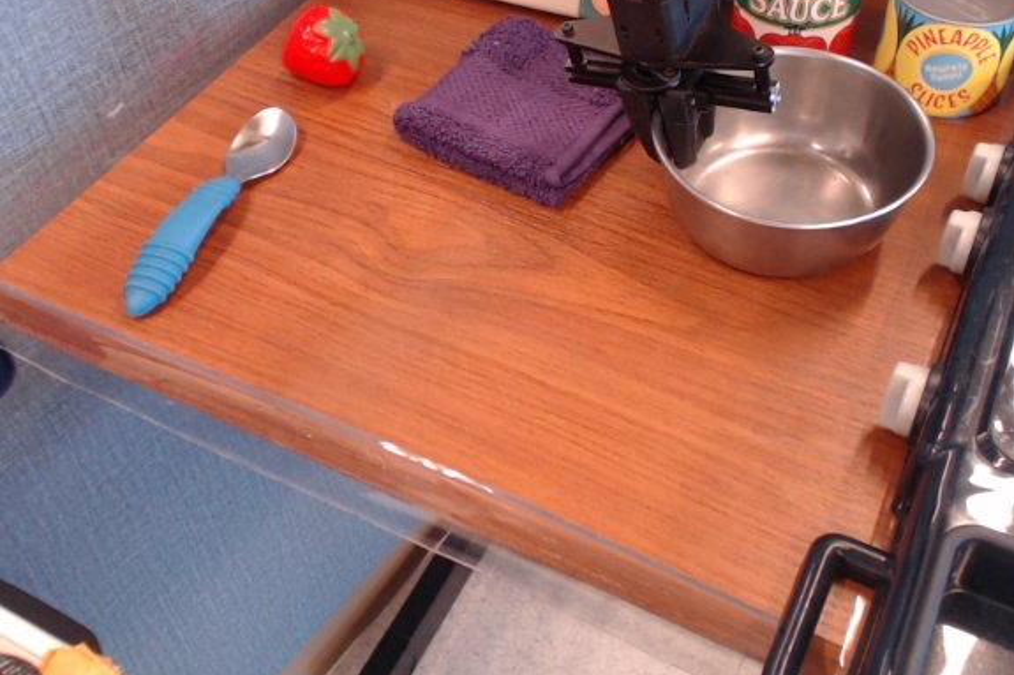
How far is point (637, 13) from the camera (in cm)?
44.1
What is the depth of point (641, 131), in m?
0.495
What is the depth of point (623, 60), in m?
0.478
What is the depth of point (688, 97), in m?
0.462
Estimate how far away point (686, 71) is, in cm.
46.3
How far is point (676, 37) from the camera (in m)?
0.446
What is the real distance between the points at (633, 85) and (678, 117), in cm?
2.4
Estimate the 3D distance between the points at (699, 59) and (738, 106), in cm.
3.0
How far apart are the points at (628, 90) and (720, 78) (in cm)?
4.1
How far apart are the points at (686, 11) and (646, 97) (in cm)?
4.7
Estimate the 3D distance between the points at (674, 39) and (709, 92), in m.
0.033
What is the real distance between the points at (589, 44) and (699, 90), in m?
0.053
